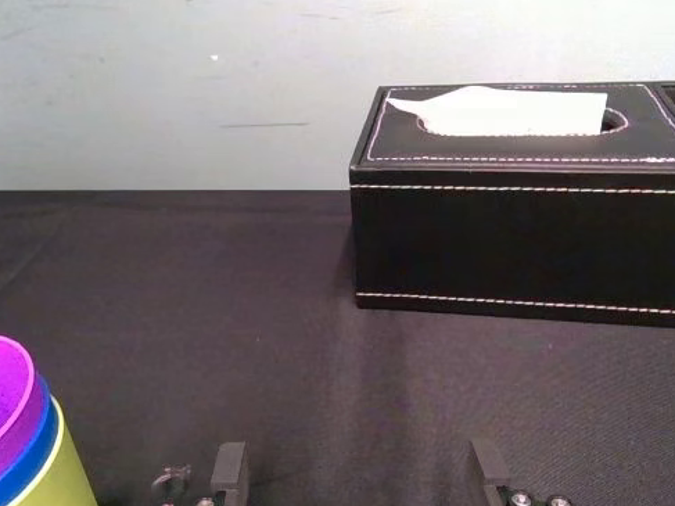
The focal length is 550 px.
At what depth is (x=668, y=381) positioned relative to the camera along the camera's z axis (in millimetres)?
277

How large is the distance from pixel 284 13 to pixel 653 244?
0.506 meters

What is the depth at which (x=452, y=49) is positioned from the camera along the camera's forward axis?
63.7 cm

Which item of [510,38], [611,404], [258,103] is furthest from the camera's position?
[258,103]

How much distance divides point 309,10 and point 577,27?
29.4 centimetres

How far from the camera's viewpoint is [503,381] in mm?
284

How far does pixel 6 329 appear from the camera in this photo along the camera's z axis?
348 millimetres

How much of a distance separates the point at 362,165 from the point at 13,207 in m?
0.368

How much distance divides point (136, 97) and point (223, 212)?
38.0 cm

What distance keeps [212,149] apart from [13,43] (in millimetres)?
293

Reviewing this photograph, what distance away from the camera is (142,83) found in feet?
2.375

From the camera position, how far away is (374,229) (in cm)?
30.5

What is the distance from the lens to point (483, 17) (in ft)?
2.015

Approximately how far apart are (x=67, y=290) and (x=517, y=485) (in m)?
0.315

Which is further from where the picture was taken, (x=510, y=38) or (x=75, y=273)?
(x=510, y=38)

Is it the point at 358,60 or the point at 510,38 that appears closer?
the point at 510,38

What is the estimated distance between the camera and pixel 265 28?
0.658 meters

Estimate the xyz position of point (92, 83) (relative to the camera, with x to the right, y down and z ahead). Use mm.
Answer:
(-331, -228, 736)

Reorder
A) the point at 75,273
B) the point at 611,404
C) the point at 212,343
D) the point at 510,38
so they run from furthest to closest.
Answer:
the point at 510,38 > the point at 75,273 > the point at 212,343 > the point at 611,404

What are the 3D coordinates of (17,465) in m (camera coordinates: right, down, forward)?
(-0.093, 0.062, 0.152)

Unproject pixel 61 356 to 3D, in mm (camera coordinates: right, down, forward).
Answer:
(-168, 63, 323)

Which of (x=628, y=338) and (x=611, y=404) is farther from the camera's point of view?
(x=628, y=338)

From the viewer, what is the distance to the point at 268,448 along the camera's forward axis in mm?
260
